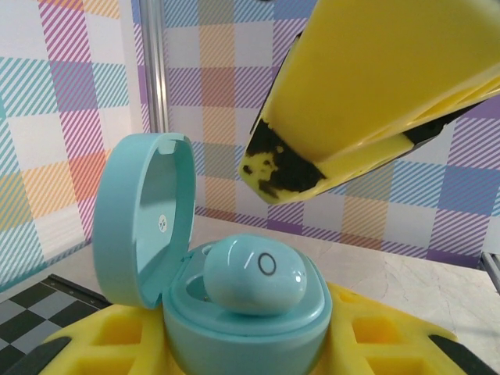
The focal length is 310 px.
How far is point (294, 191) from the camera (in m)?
0.085
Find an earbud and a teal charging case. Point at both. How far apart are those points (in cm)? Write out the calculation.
Earbud: at (254, 273), depth ≈ 6.6 cm
Teal charging case: at (146, 269), depth ≈ 8.7 cm
Difference across the image ≈ 3.0 cm
Depth difference = 8.7 - 6.6 = 2.1 cm
Distance = sqrt(difference across the image^2 + depth difference^2) = sqrt(3.0^2 + 2.1^2) = 3.7 cm
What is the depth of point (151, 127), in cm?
77.8
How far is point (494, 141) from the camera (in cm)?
52.9
